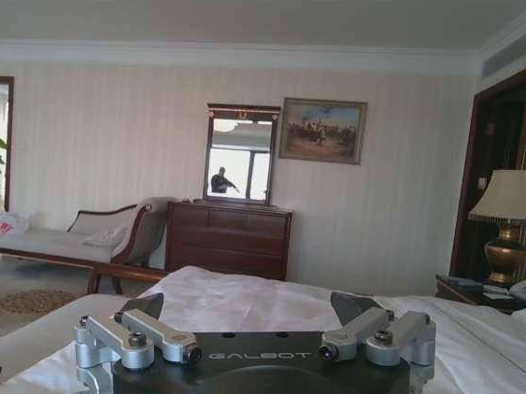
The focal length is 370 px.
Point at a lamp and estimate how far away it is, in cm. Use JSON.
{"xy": [502, 205], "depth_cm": 219.0}
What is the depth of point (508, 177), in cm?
220.8
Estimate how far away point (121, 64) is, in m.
3.97
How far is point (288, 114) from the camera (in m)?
3.71
